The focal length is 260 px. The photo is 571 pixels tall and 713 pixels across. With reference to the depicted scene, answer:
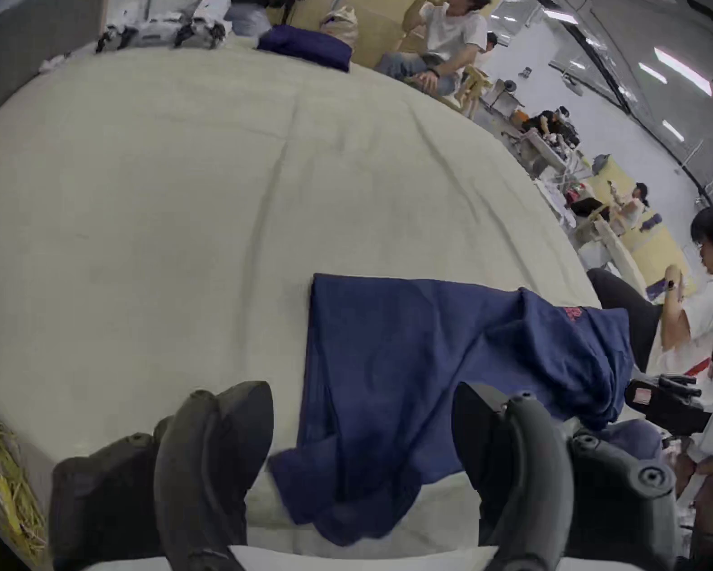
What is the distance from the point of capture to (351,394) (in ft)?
0.567

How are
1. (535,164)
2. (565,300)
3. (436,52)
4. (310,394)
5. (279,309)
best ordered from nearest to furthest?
(310,394) → (279,309) → (565,300) → (436,52) → (535,164)

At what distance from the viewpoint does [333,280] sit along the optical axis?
0.710ft

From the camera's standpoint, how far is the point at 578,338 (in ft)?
0.805

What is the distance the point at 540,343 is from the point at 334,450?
241mm

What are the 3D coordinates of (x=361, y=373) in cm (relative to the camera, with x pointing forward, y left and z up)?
(18.3, -0.4, -6.5)

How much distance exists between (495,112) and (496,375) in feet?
24.898

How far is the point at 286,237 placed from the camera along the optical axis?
0.745 feet

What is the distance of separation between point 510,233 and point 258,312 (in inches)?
17.52

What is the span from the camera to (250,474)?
0.253ft

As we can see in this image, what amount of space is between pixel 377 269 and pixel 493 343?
14.5 cm

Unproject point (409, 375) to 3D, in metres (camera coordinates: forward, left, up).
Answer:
(0.191, -0.041, -0.071)

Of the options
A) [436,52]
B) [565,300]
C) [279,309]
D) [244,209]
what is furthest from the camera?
[436,52]

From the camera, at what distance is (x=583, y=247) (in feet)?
7.254

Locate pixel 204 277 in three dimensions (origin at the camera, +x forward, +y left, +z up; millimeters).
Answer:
(179, 119, 5)

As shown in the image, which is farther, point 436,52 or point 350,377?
point 436,52

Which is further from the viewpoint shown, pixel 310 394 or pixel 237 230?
pixel 237 230

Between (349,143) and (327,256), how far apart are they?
226 mm

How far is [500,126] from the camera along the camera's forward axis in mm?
4240

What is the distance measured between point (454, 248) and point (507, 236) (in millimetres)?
178

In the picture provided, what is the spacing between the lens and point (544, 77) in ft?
13.707

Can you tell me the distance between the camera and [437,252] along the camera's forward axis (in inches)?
11.65

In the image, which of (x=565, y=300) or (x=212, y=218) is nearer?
(x=212, y=218)
